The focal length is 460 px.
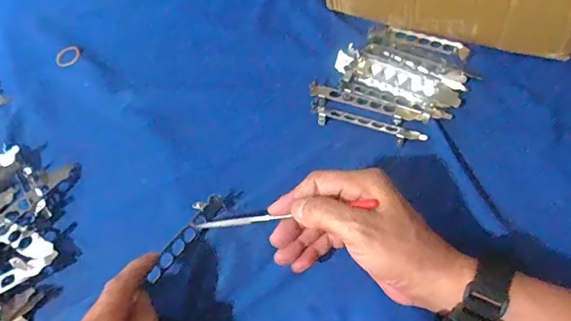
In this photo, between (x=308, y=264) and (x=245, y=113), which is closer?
(x=308, y=264)

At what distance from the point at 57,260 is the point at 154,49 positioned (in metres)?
0.270

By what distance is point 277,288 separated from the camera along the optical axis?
38.5 centimetres

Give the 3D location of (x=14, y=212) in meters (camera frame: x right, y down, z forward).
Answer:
(-0.248, 0.049, 0.462)

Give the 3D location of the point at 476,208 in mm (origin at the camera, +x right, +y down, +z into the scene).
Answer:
(167, 42, 389)

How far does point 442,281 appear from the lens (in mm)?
304

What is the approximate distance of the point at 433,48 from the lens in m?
0.504

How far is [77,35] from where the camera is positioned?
0.633 meters

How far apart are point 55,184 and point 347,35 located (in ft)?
1.138

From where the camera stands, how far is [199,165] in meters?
0.483

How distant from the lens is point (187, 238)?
41.9 cm

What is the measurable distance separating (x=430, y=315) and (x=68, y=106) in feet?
1.490

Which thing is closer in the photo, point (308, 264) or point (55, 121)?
point (308, 264)

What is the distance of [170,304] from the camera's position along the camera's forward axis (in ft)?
1.279

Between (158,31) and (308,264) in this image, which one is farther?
(158,31)

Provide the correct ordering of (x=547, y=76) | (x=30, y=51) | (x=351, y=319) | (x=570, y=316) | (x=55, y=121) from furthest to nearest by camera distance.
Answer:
(x=30, y=51) > (x=55, y=121) > (x=547, y=76) > (x=351, y=319) > (x=570, y=316)

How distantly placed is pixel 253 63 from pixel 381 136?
0.570 feet

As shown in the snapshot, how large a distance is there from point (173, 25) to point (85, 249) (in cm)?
29.7

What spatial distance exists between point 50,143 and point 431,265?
16.67 inches

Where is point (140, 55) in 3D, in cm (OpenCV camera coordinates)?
(-17.1, -12.6, 58.1)

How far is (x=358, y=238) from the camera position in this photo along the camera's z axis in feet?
1.017

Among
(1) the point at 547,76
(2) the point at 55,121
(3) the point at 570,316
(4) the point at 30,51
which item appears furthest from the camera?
(4) the point at 30,51

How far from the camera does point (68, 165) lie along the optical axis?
0.505 meters
